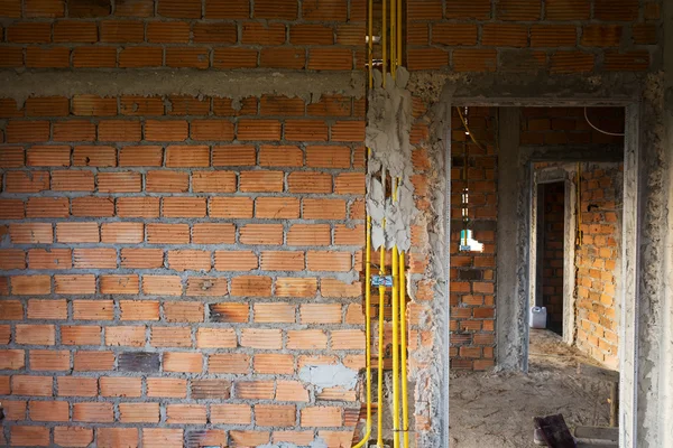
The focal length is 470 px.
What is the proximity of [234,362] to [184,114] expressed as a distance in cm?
109

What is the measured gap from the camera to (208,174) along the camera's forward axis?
2053mm

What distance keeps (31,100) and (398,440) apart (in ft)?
7.13

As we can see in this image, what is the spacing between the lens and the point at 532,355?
4.68 meters

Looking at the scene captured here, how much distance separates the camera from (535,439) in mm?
2682

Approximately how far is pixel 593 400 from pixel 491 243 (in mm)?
1330

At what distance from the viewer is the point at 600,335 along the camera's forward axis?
4668mm

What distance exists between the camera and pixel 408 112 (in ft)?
6.63

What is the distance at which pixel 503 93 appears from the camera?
6.61 feet

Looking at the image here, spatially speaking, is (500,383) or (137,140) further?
(500,383)

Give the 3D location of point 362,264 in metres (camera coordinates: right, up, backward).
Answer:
(0.11, -0.18, -2.04)

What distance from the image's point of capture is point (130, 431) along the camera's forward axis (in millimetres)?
2074

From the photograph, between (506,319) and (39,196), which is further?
(506,319)

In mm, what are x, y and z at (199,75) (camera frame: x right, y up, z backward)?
(-589, 637, -2033)

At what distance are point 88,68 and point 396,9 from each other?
1.35 meters

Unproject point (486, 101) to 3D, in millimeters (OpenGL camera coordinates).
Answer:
(644, 528, -2041)

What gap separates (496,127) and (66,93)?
307 centimetres

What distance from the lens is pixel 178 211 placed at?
206cm

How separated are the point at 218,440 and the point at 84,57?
176 centimetres

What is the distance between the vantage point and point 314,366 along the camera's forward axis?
2047 mm

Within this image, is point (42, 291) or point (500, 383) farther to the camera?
point (500, 383)
